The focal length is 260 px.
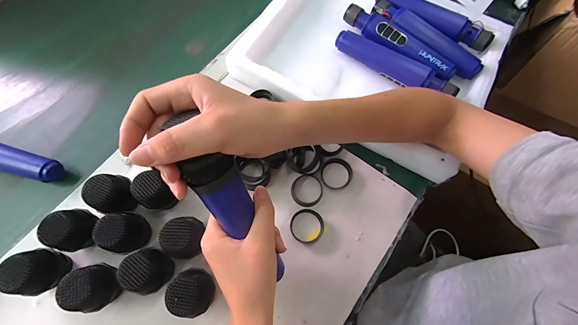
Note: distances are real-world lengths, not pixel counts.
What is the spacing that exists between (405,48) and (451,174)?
0.198 m

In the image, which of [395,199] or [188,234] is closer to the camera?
[188,234]

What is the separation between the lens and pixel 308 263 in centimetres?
33.2

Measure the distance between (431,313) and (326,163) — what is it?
23.6cm

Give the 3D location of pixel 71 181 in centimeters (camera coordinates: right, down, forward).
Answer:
(-31.1, 2.7, 37.4)

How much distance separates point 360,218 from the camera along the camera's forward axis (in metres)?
0.352

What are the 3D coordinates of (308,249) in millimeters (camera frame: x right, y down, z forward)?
(26, 112, 336)

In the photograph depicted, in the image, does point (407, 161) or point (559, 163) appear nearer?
point (559, 163)

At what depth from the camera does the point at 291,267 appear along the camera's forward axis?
12.96 inches

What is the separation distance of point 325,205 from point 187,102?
22.7cm

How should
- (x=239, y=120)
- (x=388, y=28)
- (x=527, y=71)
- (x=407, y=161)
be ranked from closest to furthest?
1. (x=239, y=120)
2. (x=407, y=161)
3. (x=388, y=28)
4. (x=527, y=71)

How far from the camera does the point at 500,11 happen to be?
49.2 cm

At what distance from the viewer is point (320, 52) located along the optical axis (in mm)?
426

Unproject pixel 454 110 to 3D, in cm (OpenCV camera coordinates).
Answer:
(19.5, -6.2, 31.0)

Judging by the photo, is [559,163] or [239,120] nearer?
[239,120]

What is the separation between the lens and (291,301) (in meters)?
0.318

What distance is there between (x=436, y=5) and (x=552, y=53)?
32.9 cm

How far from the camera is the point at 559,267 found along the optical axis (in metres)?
0.223

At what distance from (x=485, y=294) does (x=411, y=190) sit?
0.460 feet

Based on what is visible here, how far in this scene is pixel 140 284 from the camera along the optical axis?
0.276 meters

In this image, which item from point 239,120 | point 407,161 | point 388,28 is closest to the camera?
point 239,120

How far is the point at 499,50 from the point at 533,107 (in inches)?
13.11

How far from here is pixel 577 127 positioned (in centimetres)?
59.5
